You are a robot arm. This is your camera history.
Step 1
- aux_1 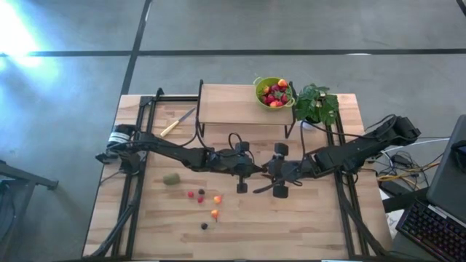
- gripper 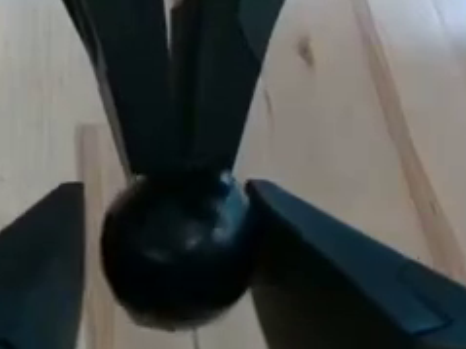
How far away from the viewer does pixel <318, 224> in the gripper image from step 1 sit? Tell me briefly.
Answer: It's about 9.2 cm away.
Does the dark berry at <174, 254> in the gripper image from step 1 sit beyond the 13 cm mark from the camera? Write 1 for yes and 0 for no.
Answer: 0
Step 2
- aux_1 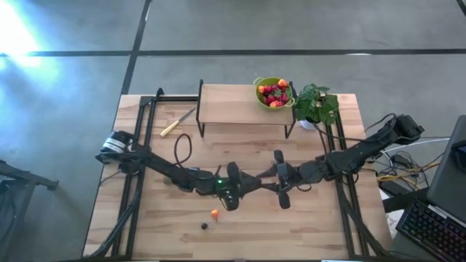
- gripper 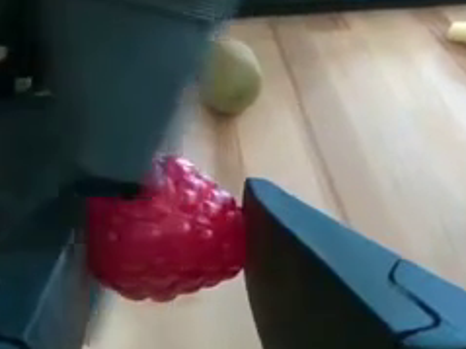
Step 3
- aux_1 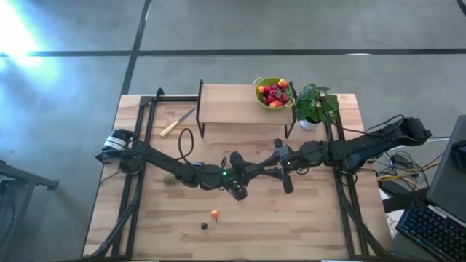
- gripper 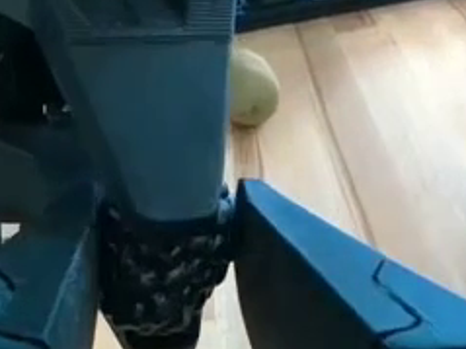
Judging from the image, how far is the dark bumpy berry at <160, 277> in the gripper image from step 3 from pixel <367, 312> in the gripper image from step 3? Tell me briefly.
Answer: Straight line: 3.7 cm.
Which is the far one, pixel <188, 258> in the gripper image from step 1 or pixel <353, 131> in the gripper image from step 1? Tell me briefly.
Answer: Farther: pixel <353, 131> in the gripper image from step 1
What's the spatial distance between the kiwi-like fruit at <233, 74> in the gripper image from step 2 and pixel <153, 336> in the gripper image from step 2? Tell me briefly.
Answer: Estimated: 21.3 cm.
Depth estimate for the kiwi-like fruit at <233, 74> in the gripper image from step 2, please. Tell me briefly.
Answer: Around 48.6 cm.
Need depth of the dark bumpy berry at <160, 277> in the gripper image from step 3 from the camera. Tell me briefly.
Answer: 9.9 cm from the camera.
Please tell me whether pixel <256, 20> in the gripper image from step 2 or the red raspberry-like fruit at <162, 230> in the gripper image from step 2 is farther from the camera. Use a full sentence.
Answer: The farther one is pixel <256, 20> in the gripper image from step 2.
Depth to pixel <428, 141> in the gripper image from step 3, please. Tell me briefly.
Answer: It's 47.4 cm away.
